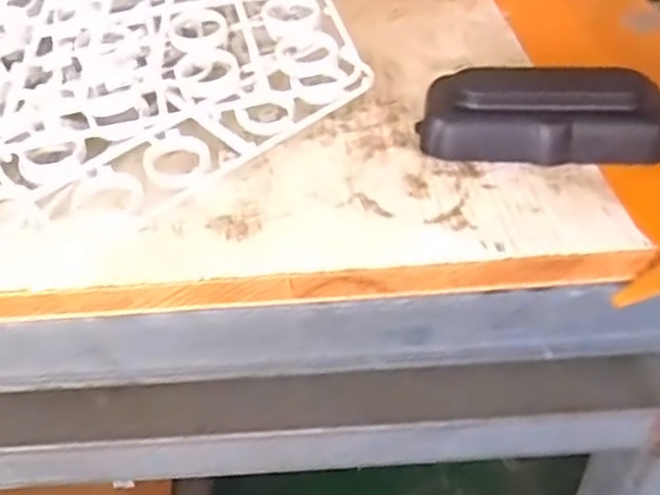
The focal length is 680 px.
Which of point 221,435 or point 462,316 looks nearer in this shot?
point 462,316

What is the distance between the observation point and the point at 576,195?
278 millimetres

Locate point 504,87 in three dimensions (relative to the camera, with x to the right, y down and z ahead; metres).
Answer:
(0.076, -0.070, 0.296)

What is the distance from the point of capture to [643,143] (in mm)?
284

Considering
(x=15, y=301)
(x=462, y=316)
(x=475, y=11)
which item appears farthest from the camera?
(x=475, y=11)

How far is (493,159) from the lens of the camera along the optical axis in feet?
0.971

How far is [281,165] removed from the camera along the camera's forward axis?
0.998ft

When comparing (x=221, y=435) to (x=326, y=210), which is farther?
(x=221, y=435)

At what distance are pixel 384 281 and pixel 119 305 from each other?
10.0 centimetres

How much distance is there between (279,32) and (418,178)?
97 millimetres

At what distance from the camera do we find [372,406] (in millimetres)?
354

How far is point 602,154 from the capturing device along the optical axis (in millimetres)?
286

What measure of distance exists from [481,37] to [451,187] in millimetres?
147

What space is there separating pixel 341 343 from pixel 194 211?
0.083 meters

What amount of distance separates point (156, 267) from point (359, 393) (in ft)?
0.471

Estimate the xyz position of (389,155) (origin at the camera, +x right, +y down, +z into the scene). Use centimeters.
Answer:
(2.7, -4.1, 30.4)

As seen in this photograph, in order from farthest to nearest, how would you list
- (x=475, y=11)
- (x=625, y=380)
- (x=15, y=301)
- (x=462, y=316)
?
(x=475, y=11), (x=625, y=380), (x=462, y=316), (x=15, y=301)

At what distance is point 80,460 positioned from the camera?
1.125 ft

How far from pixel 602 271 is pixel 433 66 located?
16.0cm

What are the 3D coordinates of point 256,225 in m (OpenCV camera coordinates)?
(-0.029, -0.009, 0.273)

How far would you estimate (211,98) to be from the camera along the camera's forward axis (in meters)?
0.307

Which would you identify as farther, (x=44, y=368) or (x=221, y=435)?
(x=221, y=435)

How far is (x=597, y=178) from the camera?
0.283 meters
